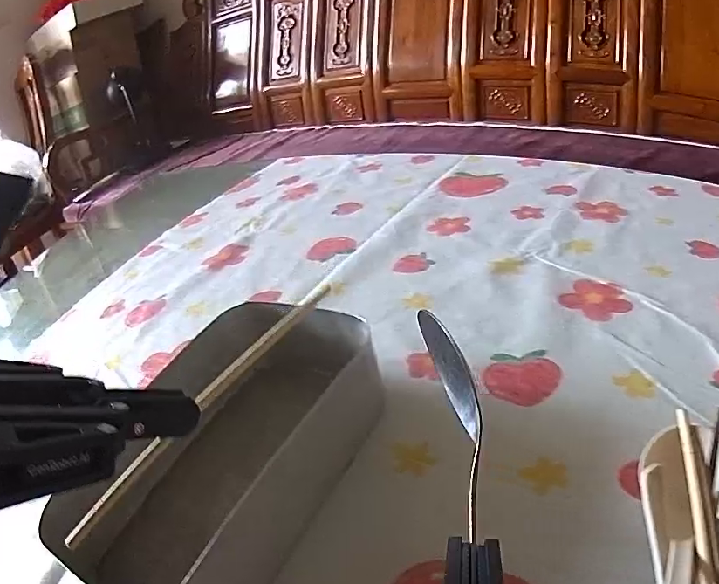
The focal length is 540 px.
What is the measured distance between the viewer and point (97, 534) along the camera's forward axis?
272 millimetres

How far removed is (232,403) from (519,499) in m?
0.208

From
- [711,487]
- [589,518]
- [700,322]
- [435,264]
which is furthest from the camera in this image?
[435,264]

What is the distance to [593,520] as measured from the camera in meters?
0.225

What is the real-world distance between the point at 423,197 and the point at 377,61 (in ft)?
3.316

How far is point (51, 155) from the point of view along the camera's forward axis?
5.192 feet

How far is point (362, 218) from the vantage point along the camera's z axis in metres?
0.591

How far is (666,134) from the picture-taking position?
1.081 meters

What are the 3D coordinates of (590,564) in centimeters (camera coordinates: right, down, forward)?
(10.4, 12.3, 20.6)

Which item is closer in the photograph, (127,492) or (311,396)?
(127,492)

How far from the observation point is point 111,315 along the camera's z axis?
549 millimetres

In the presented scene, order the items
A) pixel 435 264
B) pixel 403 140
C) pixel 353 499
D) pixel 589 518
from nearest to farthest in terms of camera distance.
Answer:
pixel 589 518
pixel 353 499
pixel 435 264
pixel 403 140

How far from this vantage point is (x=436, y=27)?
4.345ft

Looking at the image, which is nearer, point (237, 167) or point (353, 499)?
point (353, 499)

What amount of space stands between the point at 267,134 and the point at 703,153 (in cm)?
122.0

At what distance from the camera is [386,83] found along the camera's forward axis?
1.456m

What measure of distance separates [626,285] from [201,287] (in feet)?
1.317

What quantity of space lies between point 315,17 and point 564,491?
1.621m

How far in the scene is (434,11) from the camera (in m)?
1.316

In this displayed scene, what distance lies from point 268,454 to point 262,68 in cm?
164.1

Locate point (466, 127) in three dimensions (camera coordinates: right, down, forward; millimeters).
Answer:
(244, -418, 1282)

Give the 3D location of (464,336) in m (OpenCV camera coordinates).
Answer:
(0.074, 0.031, 0.373)

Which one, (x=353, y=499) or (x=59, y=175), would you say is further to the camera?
(x=59, y=175)
